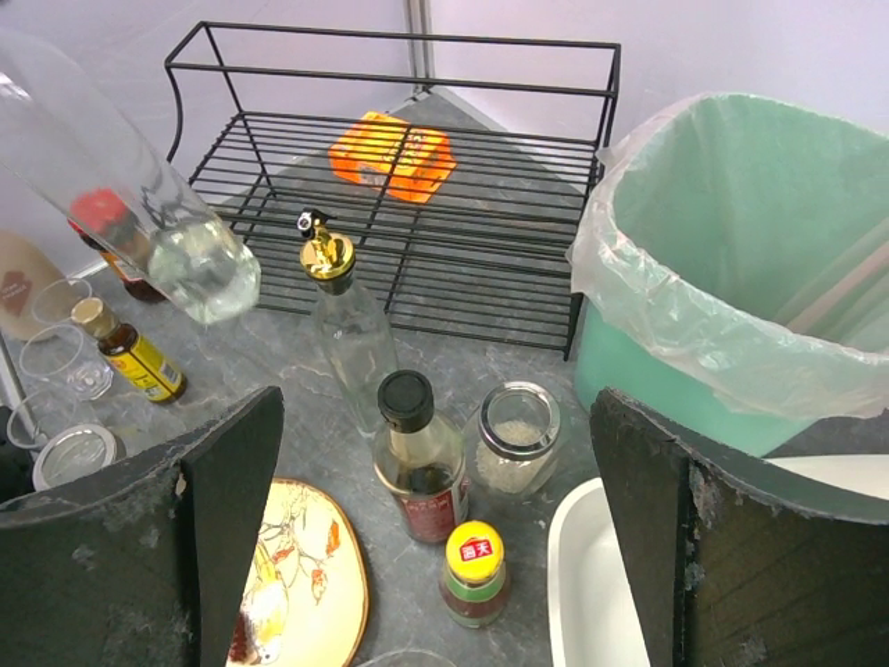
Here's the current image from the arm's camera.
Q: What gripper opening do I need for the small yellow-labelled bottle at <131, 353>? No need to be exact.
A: about 4 centimetres
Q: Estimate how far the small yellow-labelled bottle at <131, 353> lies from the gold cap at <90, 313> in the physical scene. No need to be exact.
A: about 6 centimetres
